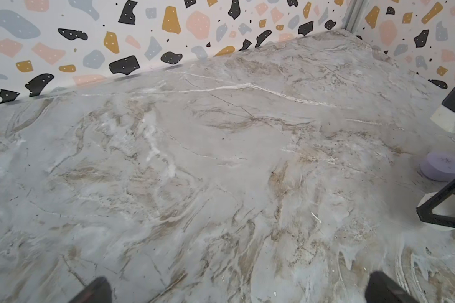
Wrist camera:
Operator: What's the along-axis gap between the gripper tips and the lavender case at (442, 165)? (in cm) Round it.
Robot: 28 centimetres.
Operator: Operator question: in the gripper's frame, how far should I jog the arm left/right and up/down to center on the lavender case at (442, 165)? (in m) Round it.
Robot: Right 0.32 metres; down 0.12 metres.
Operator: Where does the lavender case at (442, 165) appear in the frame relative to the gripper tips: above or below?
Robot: Above.
